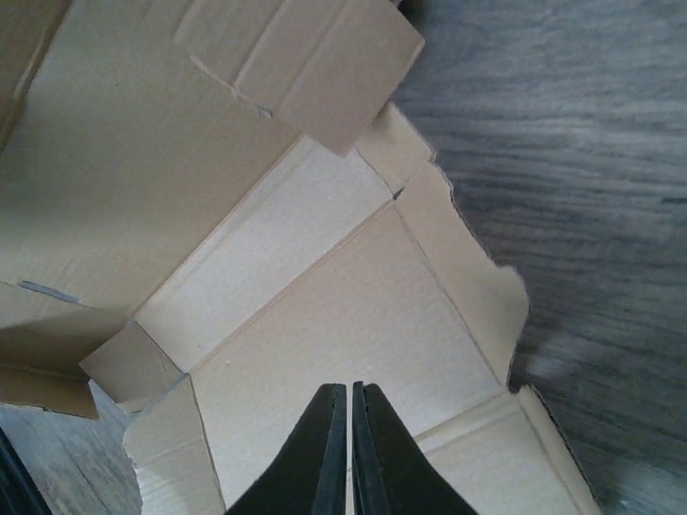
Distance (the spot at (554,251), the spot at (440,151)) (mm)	72
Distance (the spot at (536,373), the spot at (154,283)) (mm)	197
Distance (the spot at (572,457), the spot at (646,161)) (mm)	108
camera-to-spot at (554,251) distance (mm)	161
